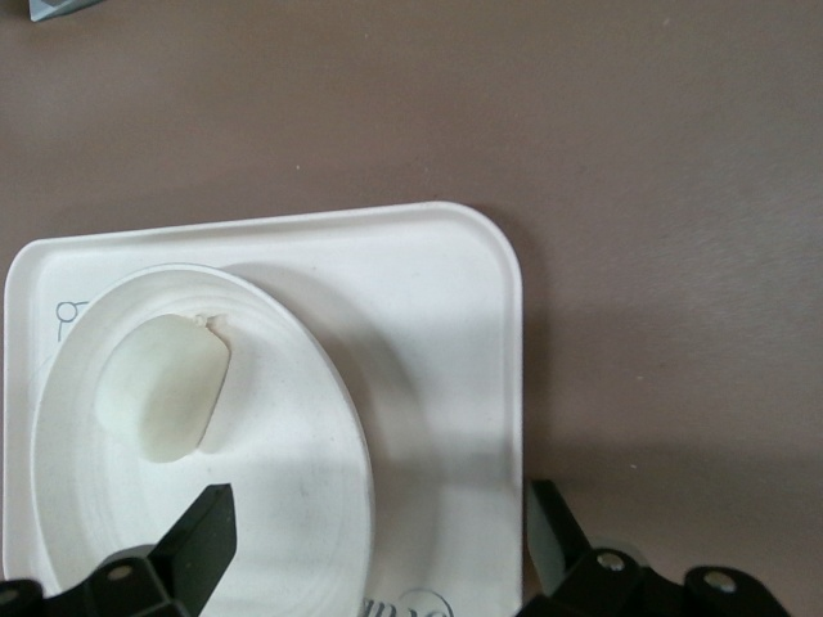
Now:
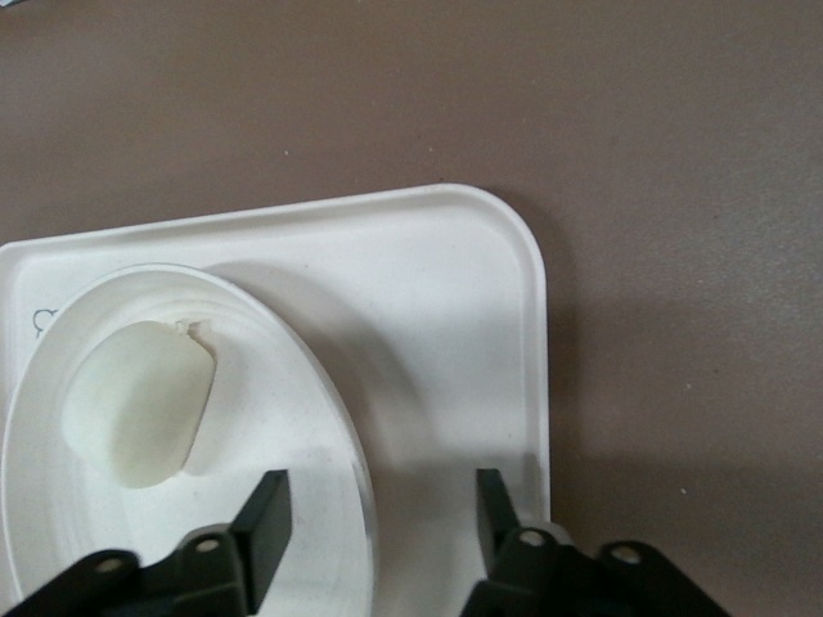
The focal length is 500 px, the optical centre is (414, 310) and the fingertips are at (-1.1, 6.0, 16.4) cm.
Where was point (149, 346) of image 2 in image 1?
[173, 337]
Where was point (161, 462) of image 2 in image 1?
[181, 440]
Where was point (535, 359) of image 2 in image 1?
[512, 354]
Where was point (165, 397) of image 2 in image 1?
[187, 382]
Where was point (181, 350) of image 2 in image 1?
[201, 341]
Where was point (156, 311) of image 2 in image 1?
[176, 306]
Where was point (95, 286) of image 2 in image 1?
[123, 282]
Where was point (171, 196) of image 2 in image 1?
[191, 202]
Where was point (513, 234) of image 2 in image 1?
[496, 247]
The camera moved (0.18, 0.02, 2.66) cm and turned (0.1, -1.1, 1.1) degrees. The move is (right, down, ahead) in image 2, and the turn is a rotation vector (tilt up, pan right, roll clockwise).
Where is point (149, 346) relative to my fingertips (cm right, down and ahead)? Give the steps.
Match in image 1: (173, 337)
Lens distortion: small
With the camera's turn undone = (173, 337) rotated by (-0.1, 1.1, -1.1) degrees = (185, 342)
Shift in x = 185 - 149 = 36 px
Pixels from centre = 185 - 414 = -229 px
Depth = (focal length * move right - pixels from centre * move ahead) / shift = (500 * 0.18 - (-229) * 2.66) / 36 = (90 - (-609.14)) / 36 = 699.14 / 36 = 19.4 cm
Right of the camera = (x - centre x) * depth / focal length = (149 - 414) * 19.4 / 500 = -10.3 cm
Down from the camera = (y - centre y) * depth / focal length = (346 - 310) * 19.4 / 500 = 1.4 cm
From the fingertips = (right, down, depth) - fingertips = (-10.3, 1.4, 19.4) - (-1.1, 6.0, 16.4) = (-9.2, -4.6, 3.0) cm
Between the fingers? no
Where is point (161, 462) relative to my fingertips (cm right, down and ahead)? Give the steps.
Match in image 1: (181, 440)
Lens distortion: small
With the camera's turn undone = (181, 440) rotated by (-0.1, 1.1, -1.1) degrees = (195, 444)
Shift in x = 195 - 161 = 34 px
Pixels from centre = 195 - 414 = -219 px
Depth = (focal length * move right - pixels from centre * move ahead) / shift = (500 * 0.18 - (-219) * 2.66) / 34 = (90 - (-582.54)) / 34 = 672.54 / 34 = 19.8 cm
Right of the camera ~ -10.2 cm
Down from the camera ~ 6.1 cm
From the fingertips = (right, down, depth) - fingertips = (-10.2, 6.1, 19.8) - (-1.1, 6.0, 16.4) = (-9.1, 0.1, 3.4) cm
Between the fingers? no
